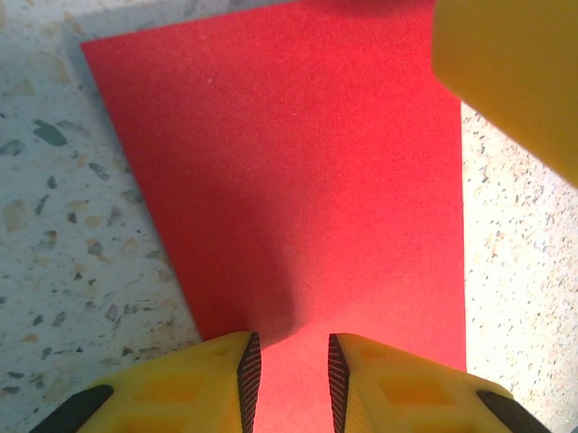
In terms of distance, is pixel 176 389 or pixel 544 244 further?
pixel 544 244

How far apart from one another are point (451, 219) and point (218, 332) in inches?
3.37

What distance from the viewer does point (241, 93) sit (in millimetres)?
74

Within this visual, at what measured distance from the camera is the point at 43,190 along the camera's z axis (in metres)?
0.061

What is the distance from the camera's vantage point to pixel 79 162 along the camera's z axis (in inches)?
2.48

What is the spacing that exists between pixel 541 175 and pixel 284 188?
123 millimetres

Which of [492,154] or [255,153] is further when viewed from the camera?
[492,154]

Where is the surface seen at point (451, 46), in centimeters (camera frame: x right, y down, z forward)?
(2.7, -2.9, 6.1)

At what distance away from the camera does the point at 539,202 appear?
0.154 m

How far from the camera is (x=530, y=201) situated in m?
0.150

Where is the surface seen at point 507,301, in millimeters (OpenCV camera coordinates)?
(99, 39, 163)

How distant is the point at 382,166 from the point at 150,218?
6.2 centimetres

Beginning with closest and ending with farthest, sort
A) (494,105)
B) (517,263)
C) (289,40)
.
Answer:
(494,105) < (289,40) < (517,263)

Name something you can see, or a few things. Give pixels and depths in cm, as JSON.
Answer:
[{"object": "red paper", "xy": [298, 179], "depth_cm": 8.7}]

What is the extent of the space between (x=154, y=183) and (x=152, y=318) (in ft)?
0.097

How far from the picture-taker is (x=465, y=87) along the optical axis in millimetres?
60

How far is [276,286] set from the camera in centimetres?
9.3

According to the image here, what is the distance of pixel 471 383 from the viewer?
2.50 inches
